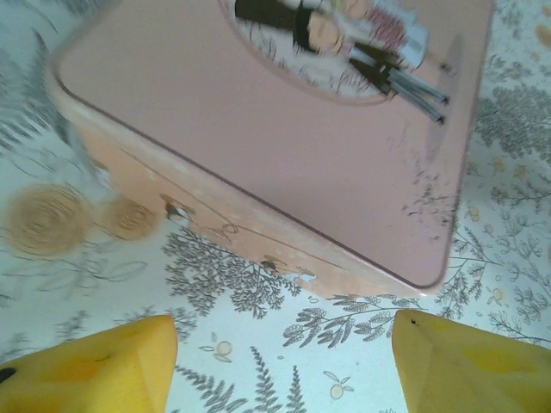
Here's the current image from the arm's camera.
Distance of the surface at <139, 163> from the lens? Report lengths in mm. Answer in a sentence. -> It's roughly 135 mm from the lens.
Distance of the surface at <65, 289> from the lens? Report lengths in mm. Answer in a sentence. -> It's roughly 168 mm from the lens.
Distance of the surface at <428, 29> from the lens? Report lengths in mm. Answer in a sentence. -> It's roughly 197 mm from the lens.
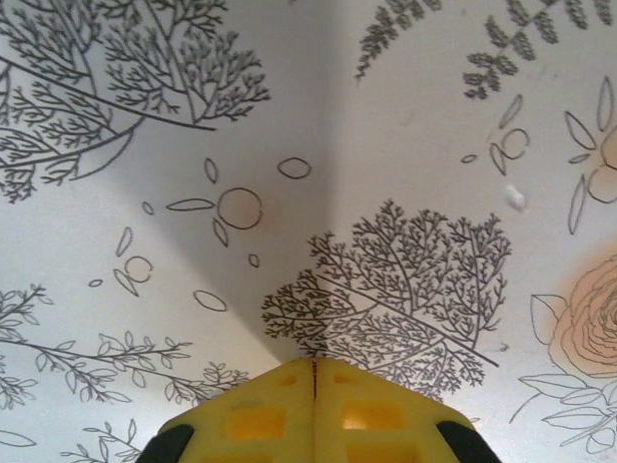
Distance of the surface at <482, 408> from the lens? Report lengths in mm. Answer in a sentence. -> It's roughly 104 mm from the lens.
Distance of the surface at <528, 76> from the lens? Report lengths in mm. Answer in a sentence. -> It's roughly 75 mm from the lens.
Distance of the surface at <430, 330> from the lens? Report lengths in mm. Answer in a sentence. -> It's roughly 94 mm from the lens.
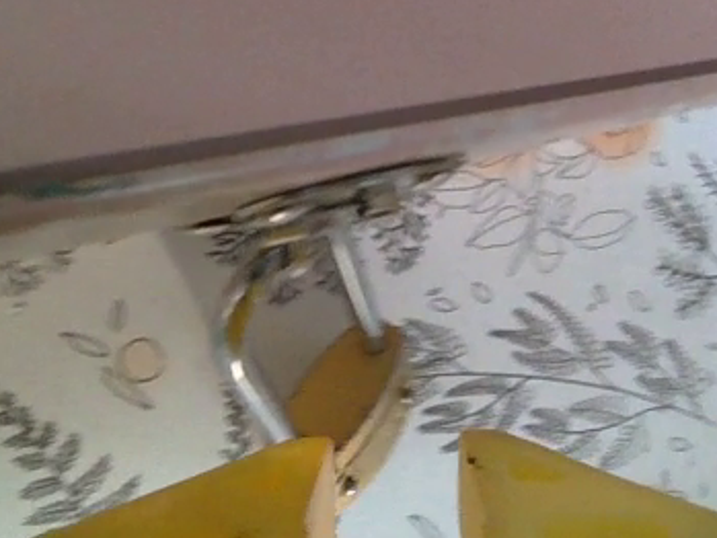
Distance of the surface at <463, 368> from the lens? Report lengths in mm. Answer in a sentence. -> It's roughly 169 mm from the lens.
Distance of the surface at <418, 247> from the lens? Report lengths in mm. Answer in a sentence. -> It's roughly 164 mm from the lens.
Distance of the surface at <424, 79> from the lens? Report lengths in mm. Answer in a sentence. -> It's roughly 63 mm from the lens.
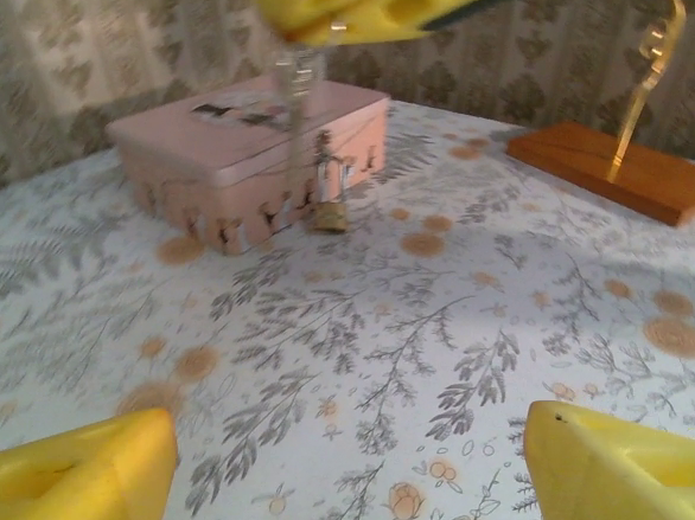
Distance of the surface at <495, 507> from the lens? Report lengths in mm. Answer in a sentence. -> It's roughly 235 mm from the lens.
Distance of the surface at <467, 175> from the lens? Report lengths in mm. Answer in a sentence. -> It's roughly 536 mm from the lens.
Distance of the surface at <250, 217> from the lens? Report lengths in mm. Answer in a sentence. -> It's roughly 402 mm from the lens.
